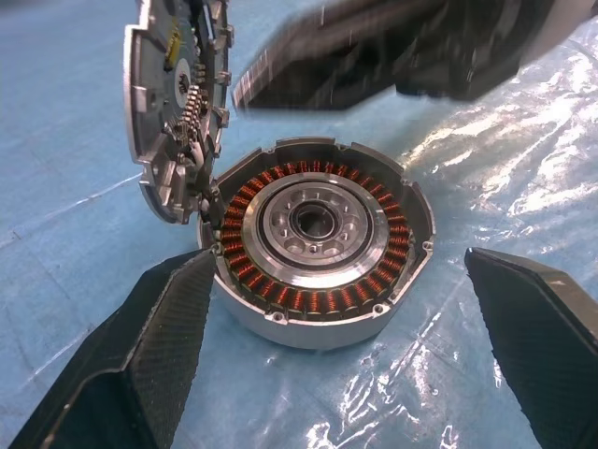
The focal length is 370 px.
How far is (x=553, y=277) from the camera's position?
7.5 cm

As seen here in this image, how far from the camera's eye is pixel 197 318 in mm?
90

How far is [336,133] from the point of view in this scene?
224 millimetres

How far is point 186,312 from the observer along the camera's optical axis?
82mm

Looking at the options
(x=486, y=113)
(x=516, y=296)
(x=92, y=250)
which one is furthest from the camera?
(x=486, y=113)

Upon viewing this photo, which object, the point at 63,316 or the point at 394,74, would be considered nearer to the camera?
the point at 394,74

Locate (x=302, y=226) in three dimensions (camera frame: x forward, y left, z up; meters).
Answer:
(0.152, -0.001, 0.000)

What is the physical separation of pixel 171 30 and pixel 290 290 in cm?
9.1

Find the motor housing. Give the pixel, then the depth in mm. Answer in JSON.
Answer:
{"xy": [318, 253], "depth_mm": 143}

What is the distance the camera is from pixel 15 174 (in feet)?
0.670

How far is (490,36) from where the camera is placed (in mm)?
115

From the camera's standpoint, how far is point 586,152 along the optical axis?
0.212 meters

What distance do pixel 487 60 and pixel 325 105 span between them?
0.059 m

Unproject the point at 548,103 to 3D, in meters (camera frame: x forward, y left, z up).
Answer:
(0.244, -0.168, 0.083)

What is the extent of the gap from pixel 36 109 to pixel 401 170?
0.241 meters

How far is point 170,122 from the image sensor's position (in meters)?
0.111

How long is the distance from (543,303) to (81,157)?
0.757 feet

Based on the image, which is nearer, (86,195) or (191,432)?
(191,432)
